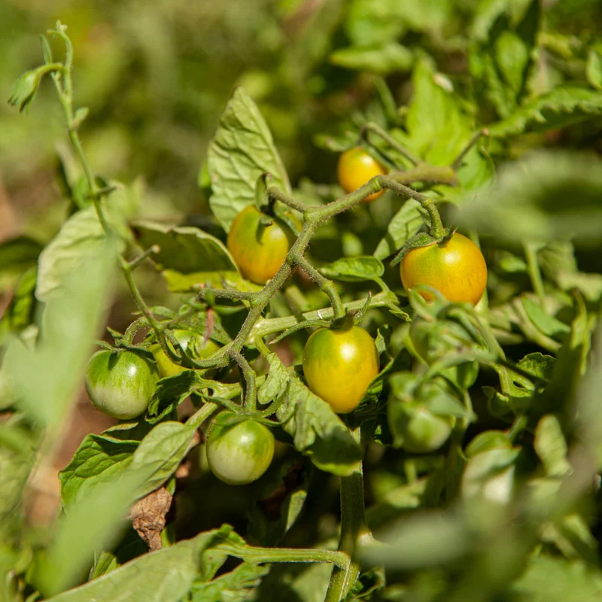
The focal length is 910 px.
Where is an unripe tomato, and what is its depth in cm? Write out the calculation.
Location: (340, 366)
Edges: (340, 413), (341, 328)
Apparent size = √((341 − 340)² + (413 − 328)²) = 85 px
Actual size ≈ 2.6 cm
Depth = focal length × actual size ÷ apparent size = 910 × 2.6 ÷ 85 = 27.8 cm
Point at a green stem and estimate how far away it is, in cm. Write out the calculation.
Location: (320, 314)
Edges: (253, 330), (395, 297)
Apparent size = √((395 − 253)² + (330 − 297)²) = 146 px
Actual size ≈ 4.8 cm
Depth = focal length × actual size ÷ apparent size = 910 × 4.8 ÷ 146 = 29.9 cm
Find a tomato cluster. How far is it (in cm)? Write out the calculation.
Location: (323, 349)
Edges: (113, 415), (480, 253)
Apparent size = √((480 − 113)² + (415 − 253)²) = 401 px
Actual size ≈ 12.4 cm
Depth = focal length × actual size ÷ apparent size = 910 × 12.4 ÷ 401 = 28.1 cm
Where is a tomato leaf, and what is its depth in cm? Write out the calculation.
Location: (241, 158)
Edges: (226, 230), (247, 95)
Apparent size = √((247 − 226)² + (230 − 95)²) = 137 px
Actual size ≈ 5.2 cm
Depth = focal length × actual size ÷ apparent size = 910 × 5.2 ÷ 137 = 34.5 cm
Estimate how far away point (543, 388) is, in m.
0.274
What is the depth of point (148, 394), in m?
0.286
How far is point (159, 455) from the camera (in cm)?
27.8
